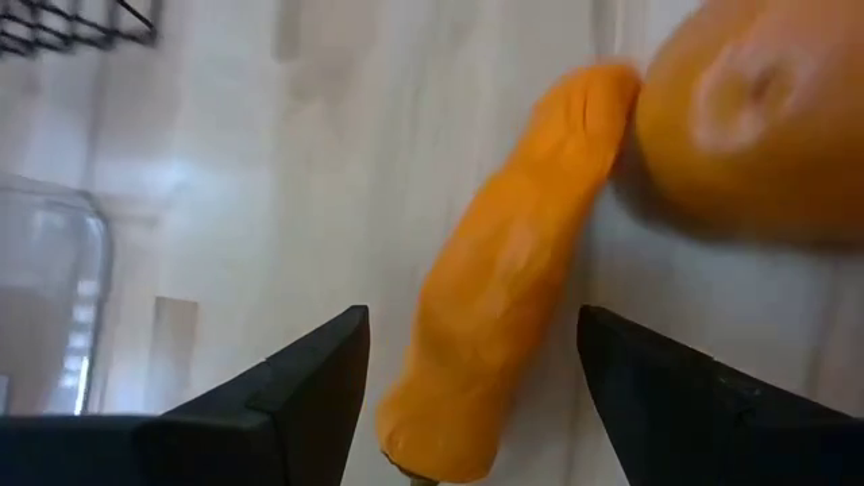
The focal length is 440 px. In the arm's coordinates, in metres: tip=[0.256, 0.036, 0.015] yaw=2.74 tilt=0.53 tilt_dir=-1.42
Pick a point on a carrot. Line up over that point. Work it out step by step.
Carrot: pixel (506, 289)
Where the gripper would land: (476, 323)
Error right in the picture ≈ 0.009 m
Error up in the picture ≈ 0.008 m
Picture right, in the arm's axes = (cos(yaw), sin(yaw)) = (cos(2.74), sin(2.74)) = (-0.920, 0.391)
Picture up, in the arm's axes = (-sin(yaw), cos(yaw)) = (-0.391, -0.920)
Move = error right × picture right + error up × picture up = 0.009 × (-0.920, 0.391) + 0.008 × (-0.391, -0.920) = (-0.011, -0.004) m
Goal = tip + move = (0.256, 0.036) + (-0.011, -0.004) = (0.245, 0.032) m
Length of the move = √((-0.011)² + (-0.004)²) = 0.012 m
Lined up before the move (within 0.02 m)? 0.012 < 0.02, so yes
